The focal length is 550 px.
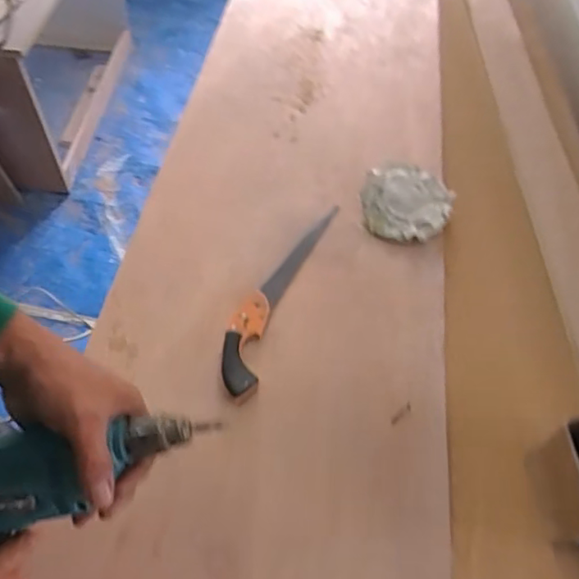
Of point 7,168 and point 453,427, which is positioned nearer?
point 453,427

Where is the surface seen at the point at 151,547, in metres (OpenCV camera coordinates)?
(-0.158, 0.296, 0.628)

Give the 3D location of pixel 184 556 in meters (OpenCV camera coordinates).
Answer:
(-0.120, 0.304, 0.625)

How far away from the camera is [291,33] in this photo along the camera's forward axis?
1267 mm

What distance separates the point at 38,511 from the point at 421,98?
1.00 m

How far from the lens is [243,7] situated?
1.34 metres

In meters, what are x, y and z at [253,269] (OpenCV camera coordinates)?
(-0.057, -0.032, 0.882)

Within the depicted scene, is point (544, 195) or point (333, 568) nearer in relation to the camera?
point (333, 568)

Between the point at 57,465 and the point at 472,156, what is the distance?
84.9cm

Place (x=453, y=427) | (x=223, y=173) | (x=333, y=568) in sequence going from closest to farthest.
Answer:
(x=333, y=568)
(x=453, y=427)
(x=223, y=173)

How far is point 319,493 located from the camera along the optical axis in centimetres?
68.4

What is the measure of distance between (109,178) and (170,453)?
1401 millimetres

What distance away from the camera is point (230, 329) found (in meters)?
0.79

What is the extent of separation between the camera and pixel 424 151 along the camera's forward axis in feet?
3.37

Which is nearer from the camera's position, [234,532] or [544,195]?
[234,532]

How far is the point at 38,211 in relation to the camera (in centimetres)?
176.6

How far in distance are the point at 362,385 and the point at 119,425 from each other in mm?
401

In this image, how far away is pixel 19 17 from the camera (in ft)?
5.06

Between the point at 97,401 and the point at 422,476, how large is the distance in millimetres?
443

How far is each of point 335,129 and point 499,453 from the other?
2.170 feet

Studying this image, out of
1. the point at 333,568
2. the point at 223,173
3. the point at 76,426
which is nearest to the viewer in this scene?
the point at 76,426

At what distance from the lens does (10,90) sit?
1443mm

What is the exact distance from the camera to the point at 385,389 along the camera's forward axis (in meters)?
0.76
